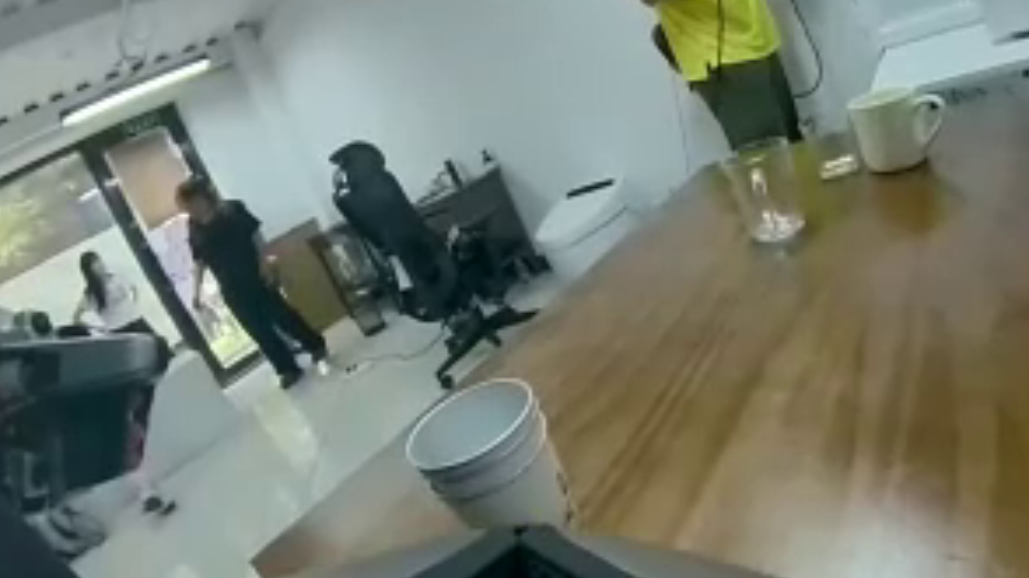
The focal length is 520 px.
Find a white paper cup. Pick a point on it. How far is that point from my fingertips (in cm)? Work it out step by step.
Where the fingertips would meet: pixel (488, 513), depth ≈ 10.7 cm
White paper cup: pixel (488, 450), depth ≈ 23.7 cm
Ahead = object depth − fingertip depth = 23.7 − 10.7 = 13.0 cm
Right of the fingertips ≈ -0.8 cm
Down from the fingertips ≈ 3.3 cm
Straight-line distance = √(ahead² + right² + down²) = √(13.0² + (-0.8)² + 3.3²) = 13.4 cm
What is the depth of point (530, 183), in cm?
318.7
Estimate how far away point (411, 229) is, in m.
2.17
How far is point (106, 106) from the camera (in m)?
3.10
